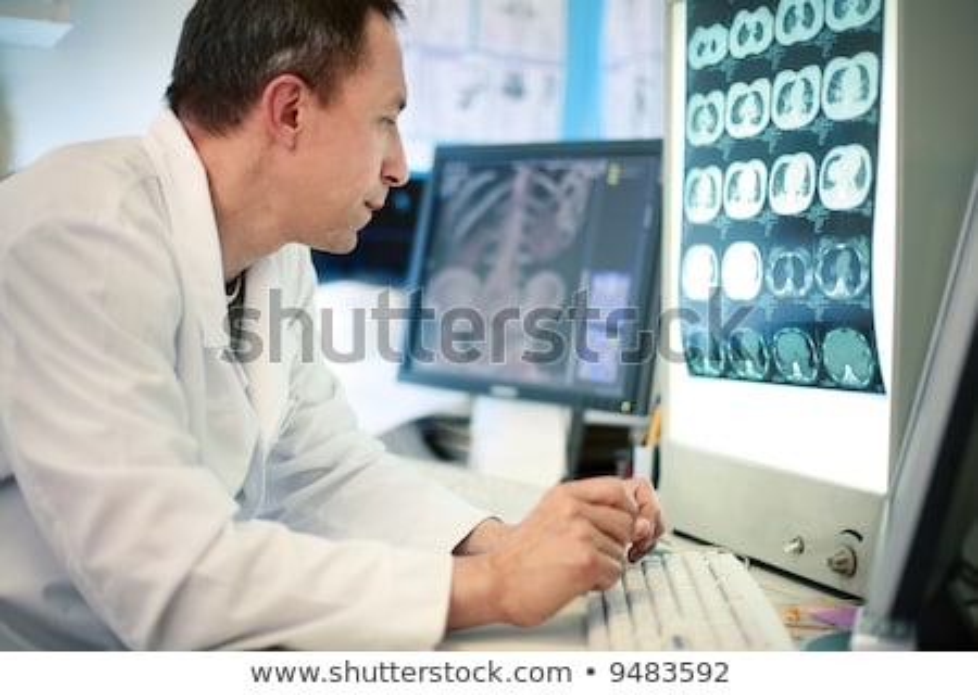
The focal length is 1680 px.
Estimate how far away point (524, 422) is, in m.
2.253
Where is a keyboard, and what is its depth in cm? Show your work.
Location: (685, 607)
Opposite edges: (587, 607), (776, 611)
Size in the image = √((776 - 587)² + (611 - 607)²) = 189 px
Actual size ≈ 16.9 cm
Distance from the camera = focal length · actual size / size in the image = 1680 · 16.9 / 189 = 150.2 cm
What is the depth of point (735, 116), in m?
1.793
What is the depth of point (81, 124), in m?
2.113
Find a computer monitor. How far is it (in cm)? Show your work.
Location: (540, 292)
Opposite edges: (518, 474), (553, 144)
Size in the image = √((553 - 518)² + (474 - 144)²) = 332 px
Actual size ≈ 44.4 cm
Distance from the camera = focal length · actual size / size in the image = 1680 · 44.4 / 332 = 224.7 cm
